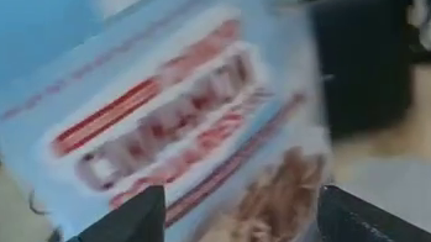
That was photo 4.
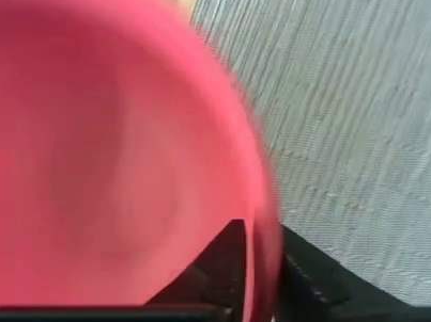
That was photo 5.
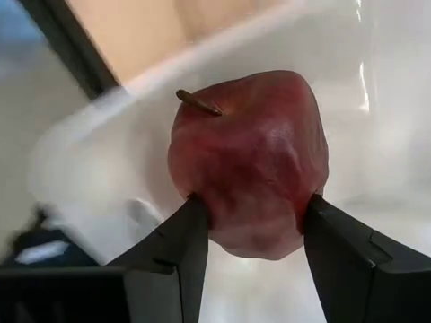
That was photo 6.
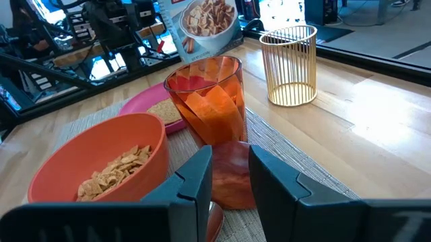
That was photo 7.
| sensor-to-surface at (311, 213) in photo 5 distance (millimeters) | 160 |
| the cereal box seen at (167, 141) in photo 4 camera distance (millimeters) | 213 |
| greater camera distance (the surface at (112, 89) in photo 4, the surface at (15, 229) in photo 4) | surface at (15, 229) in photo 4 |
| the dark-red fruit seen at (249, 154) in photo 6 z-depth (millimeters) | 91 |
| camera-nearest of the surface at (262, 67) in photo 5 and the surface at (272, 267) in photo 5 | surface at (272, 267) in photo 5 |
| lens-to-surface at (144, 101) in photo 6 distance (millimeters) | 163 |
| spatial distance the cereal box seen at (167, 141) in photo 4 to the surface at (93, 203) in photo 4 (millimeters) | 49 |
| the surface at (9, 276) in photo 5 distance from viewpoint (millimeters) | 140 |
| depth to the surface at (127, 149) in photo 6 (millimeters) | 183 |
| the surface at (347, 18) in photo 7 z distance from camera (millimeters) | 2802 |
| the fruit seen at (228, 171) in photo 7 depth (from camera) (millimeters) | 196 |
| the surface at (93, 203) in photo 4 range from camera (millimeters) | 197 |
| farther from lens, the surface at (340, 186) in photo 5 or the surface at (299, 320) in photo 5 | surface at (340, 186) in photo 5 |
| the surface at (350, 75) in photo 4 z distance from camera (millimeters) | 424 |
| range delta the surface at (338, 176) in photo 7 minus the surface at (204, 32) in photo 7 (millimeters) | -346 |
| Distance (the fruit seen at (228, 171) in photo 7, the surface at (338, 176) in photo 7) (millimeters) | 121 |
